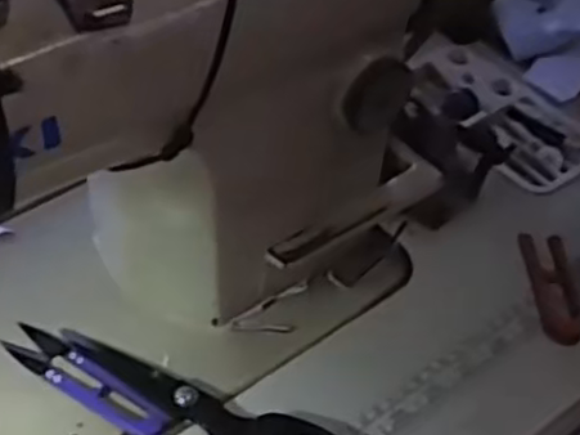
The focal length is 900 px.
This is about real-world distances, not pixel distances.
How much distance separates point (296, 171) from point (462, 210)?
0.150 m

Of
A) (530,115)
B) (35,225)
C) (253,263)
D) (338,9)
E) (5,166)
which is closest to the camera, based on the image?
(5,166)

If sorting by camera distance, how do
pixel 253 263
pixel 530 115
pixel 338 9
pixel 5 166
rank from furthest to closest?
1. pixel 530 115
2. pixel 253 263
3. pixel 338 9
4. pixel 5 166

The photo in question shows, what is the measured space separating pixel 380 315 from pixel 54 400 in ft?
0.609

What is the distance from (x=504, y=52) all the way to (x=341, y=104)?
0.283m

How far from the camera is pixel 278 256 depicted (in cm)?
44.6

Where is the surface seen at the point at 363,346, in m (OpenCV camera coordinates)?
(0.040, 0.071, 0.498)

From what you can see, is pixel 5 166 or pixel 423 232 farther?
pixel 423 232

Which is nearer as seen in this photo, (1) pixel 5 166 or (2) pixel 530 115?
(1) pixel 5 166

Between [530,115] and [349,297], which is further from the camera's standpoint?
[530,115]

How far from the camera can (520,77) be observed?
662 millimetres

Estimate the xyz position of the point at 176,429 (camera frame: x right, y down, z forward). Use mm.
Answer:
(-57, 106, 445)

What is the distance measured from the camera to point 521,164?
0.601 m

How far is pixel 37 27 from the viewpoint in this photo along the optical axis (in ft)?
1.050

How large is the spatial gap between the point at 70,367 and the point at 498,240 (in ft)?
0.874

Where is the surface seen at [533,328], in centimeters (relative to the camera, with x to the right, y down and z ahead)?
(13.4, 6.2, 51.2)

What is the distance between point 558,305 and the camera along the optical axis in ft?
1.717

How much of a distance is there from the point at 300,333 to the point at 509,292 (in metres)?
0.128

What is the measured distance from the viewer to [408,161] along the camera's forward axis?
506 mm

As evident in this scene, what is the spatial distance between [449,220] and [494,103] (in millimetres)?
129

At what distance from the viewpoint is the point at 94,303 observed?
19.51 inches

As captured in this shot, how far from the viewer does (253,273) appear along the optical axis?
0.486m

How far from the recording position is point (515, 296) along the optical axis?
533 millimetres
